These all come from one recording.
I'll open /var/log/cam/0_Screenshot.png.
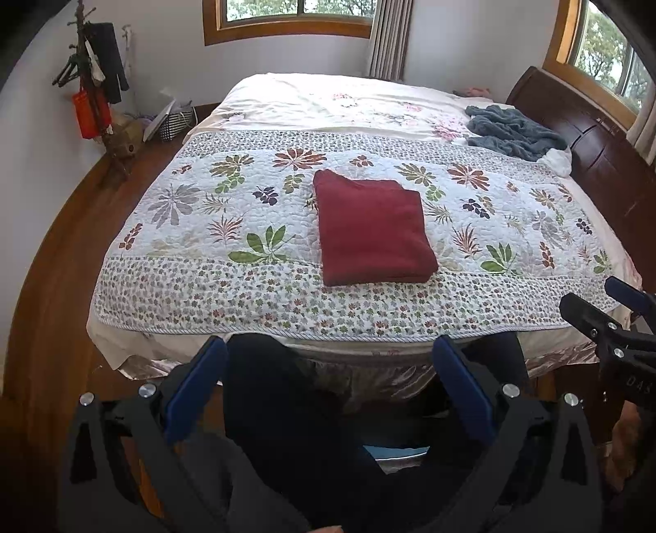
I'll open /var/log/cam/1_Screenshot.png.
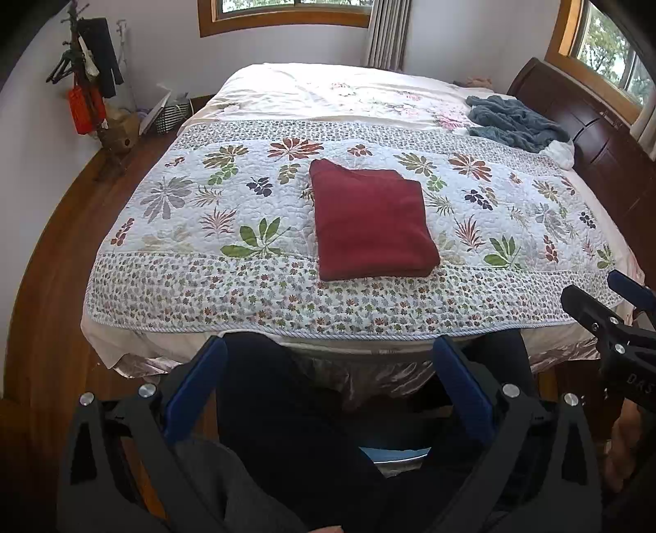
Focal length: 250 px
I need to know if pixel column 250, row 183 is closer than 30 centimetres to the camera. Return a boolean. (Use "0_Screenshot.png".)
False
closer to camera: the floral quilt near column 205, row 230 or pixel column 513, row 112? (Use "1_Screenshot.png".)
The floral quilt near column 205, row 230.
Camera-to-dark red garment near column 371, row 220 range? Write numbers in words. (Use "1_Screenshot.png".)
Fifty centimetres.
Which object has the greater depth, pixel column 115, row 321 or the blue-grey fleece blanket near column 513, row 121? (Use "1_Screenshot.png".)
The blue-grey fleece blanket near column 513, row 121.
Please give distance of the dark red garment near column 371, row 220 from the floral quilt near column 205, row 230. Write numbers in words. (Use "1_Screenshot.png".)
Thirty-five centimetres.
